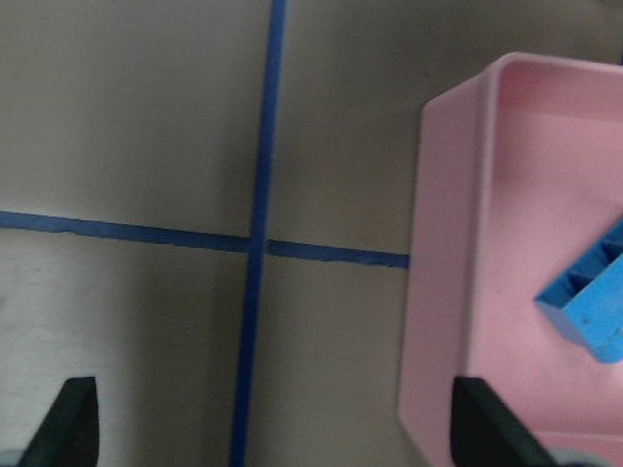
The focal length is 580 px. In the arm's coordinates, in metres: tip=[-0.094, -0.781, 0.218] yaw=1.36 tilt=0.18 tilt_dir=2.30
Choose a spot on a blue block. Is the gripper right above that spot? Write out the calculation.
Blue block: pixel (587, 301)
Going straight down, the gripper lands at: (220, 277)
Error right in the image ≈ 0.228 m
Error up in the image ≈ -0.018 m
Image right, in the arm's axes = (cos(yaw), sin(yaw)) = (cos(1.36), sin(1.36)) = (0.209, 0.978)
Image up, in the arm's axes = (-sin(yaw), cos(yaw)) = (-0.978, 0.209)
Move = error right · image right + error up · image up = 0.228 · (0.209, 0.978) + (-0.018) · (-0.978, 0.209) = (0.065, 0.219) m
Goal = tip + move = (-0.094, -0.781) + (0.065, 0.219) = (-0.029, -0.562) m
Distance to move = √(0.065² + 0.219²) = 0.228 m
Lined up (within 0.02 m)? 0.228 ≥ 0.02, so no
